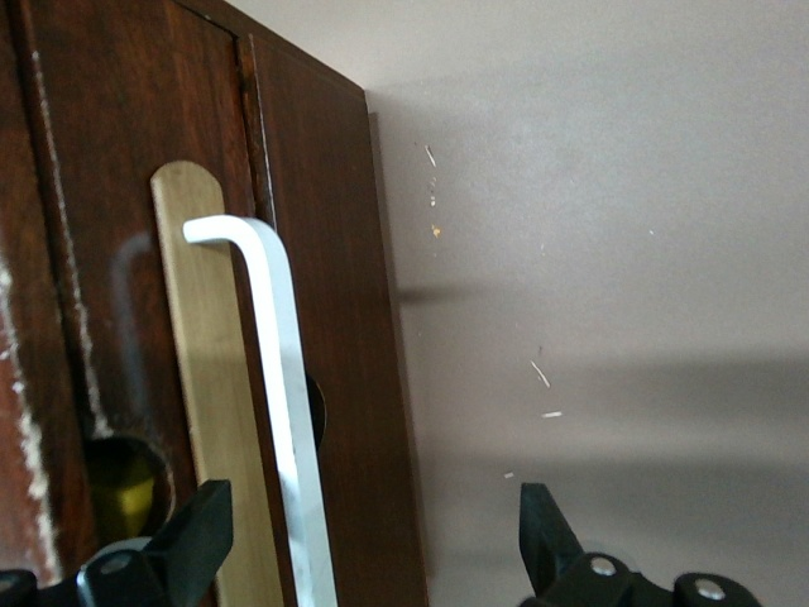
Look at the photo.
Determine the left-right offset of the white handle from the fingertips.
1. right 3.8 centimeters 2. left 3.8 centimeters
2

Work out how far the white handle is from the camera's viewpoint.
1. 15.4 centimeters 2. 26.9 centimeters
1

